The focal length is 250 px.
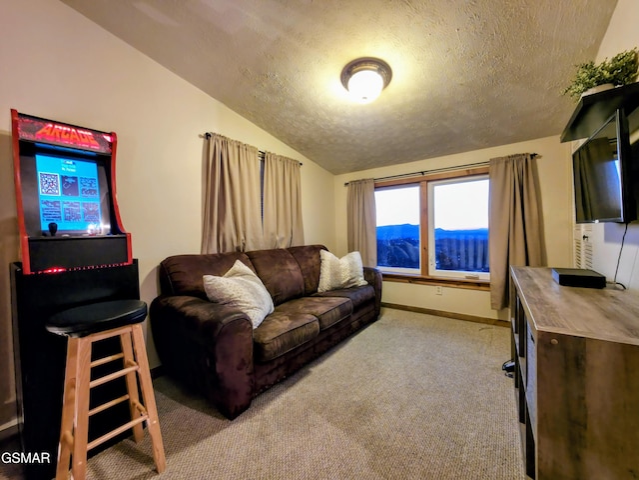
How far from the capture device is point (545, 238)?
9.07ft

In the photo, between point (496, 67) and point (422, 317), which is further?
point (422, 317)

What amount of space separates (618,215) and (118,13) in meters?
3.15

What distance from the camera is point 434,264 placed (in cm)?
350

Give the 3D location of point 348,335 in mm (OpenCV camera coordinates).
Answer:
(317, 1027, 2723)

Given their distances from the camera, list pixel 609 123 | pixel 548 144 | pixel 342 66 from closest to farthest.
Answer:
1. pixel 609 123
2. pixel 342 66
3. pixel 548 144

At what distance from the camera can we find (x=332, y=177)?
4.22m

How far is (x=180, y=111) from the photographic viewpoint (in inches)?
90.0

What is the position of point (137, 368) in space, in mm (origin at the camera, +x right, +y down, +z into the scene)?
(-900, 634, 1248)

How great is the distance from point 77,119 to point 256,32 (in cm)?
137

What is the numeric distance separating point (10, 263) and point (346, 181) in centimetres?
365

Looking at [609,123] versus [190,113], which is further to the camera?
[190,113]

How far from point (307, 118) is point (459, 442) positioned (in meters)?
2.91

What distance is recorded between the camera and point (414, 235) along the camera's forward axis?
3654mm

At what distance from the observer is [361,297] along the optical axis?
2805 millimetres

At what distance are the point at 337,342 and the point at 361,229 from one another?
1.88 meters

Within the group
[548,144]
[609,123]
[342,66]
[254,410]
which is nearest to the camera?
[609,123]

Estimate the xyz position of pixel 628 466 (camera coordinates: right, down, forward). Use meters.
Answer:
(0.88, 0.65, 0.72)

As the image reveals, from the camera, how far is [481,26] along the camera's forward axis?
161 centimetres

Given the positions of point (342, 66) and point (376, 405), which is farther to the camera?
point (342, 66)

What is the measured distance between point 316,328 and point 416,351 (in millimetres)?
1064

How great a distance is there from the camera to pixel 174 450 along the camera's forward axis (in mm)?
1340

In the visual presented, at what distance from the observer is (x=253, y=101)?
2.52 metres
